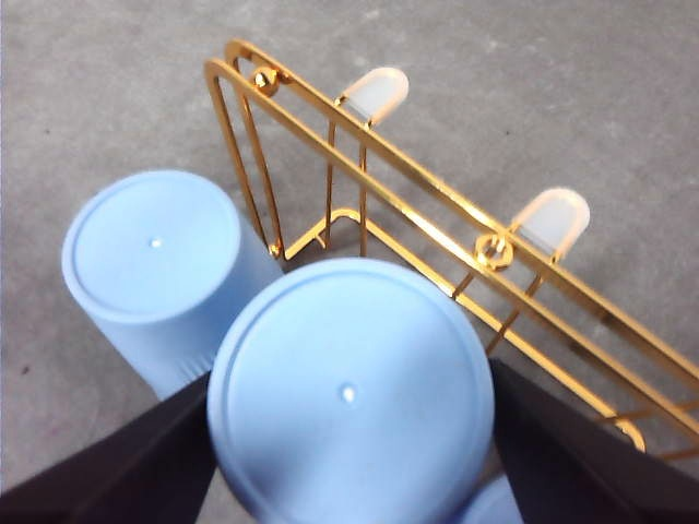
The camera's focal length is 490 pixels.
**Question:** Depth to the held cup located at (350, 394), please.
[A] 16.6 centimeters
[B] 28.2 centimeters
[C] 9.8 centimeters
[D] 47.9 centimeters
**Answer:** [C] 9.8 centimeters

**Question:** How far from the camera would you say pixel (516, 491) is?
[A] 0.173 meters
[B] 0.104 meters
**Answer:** [B] 0.104 meters

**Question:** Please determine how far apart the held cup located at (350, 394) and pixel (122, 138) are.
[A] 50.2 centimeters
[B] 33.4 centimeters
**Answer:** [B] 33.4 centimeters

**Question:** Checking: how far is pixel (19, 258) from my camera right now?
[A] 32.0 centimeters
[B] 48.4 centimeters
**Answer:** [A] 32.0 centimeters

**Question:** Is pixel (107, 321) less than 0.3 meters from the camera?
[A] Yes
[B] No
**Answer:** [A] Yes

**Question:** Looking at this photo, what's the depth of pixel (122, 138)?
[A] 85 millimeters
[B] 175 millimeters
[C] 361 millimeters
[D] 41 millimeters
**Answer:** [C] 361 millimeters

